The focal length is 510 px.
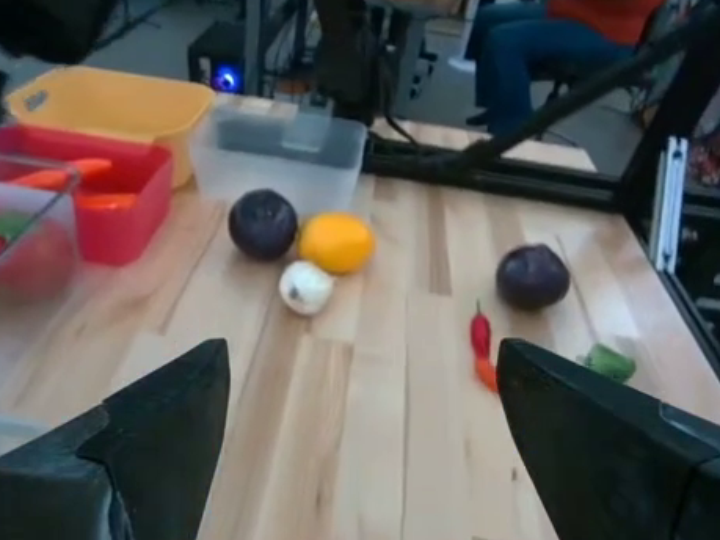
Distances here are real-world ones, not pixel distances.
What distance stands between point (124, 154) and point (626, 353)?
51.6 cm

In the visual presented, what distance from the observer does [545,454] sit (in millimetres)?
91

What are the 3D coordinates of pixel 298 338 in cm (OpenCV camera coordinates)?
(-5.2, 5.7, 42.3)

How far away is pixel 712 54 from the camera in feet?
1.789

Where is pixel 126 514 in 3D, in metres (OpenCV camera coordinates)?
(-0.029, 0.030, 0.060)

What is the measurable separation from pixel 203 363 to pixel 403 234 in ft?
1.591

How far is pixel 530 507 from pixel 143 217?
39.3 cm

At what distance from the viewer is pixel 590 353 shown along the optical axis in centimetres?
44.2

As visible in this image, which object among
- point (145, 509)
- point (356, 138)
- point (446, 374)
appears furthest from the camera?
point (356, 138)

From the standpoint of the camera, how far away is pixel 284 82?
2390 millimetres

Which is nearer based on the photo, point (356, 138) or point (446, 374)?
point (446, 374)

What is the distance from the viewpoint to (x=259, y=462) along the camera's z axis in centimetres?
33.2

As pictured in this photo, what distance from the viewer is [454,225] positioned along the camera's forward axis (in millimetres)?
595

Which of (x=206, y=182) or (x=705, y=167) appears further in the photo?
(x=705, y=167)

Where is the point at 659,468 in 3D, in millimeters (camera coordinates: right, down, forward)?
(37, 25, 66)

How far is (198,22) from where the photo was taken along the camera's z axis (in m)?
3.732

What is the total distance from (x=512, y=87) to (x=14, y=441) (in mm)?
2048

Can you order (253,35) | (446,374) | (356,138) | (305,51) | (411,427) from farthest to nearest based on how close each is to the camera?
(305,51), (253,35), (356,138), (446,374), (411,427)

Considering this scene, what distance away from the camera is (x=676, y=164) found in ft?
1.980

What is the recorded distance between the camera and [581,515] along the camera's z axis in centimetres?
8.1

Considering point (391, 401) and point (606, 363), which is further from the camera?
point (606, 363)

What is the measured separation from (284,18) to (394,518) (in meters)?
2.661

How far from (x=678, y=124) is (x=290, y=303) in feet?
1.594
